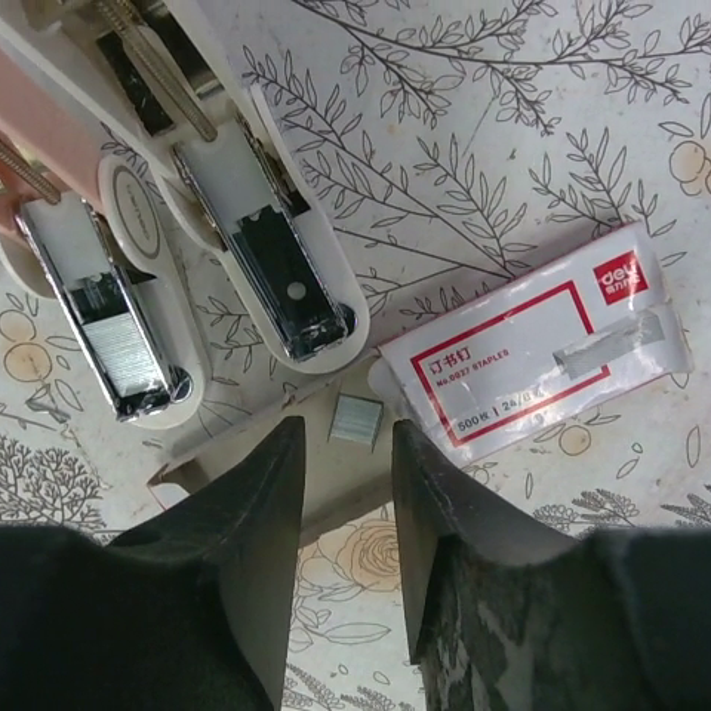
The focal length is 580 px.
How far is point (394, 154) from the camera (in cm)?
13.8
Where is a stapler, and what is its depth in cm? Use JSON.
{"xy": [142, 62], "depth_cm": 9.7}
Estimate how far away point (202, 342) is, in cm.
15.2
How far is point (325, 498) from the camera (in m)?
0.17
